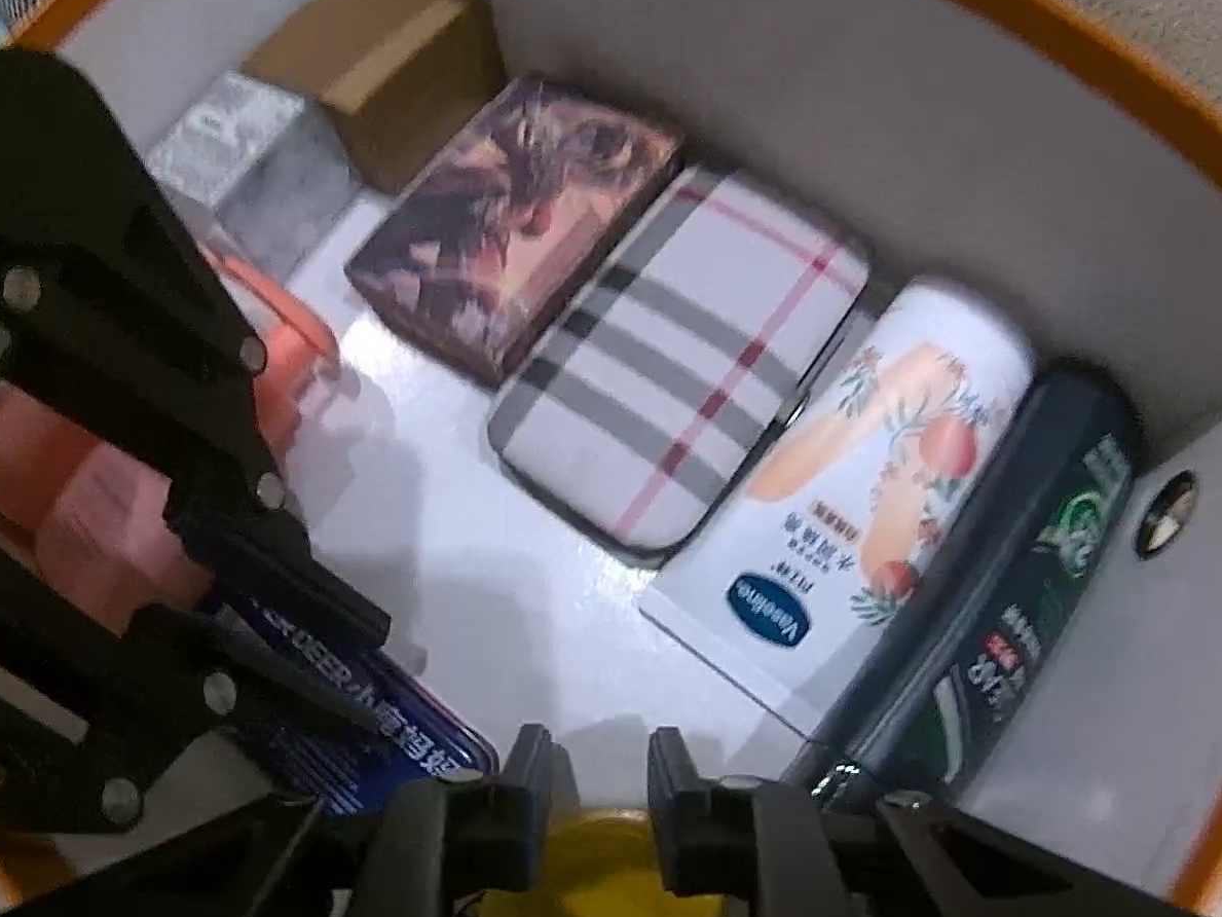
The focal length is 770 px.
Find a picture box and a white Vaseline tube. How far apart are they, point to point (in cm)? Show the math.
Picture box: pixel (513, 221), depth ≈ 19.6 cm
White Vaseline tube: pixel (873, 488), depth ≈ 17.6 cm
Gap across the image ≈ 11.9 cm
Depth gap = 19.6 − 17.6 = 2.0 cm
Total distance = √(gap across the image² + depth gap²) = √(11.9² + 2.0²) = 12.1 cm
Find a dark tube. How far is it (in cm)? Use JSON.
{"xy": [1006, 612], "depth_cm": 15.3}
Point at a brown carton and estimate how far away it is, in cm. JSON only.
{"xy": [400, 77], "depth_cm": 18.9}
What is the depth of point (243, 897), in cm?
6.2
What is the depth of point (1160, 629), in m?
0.129
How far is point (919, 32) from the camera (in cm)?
12.3
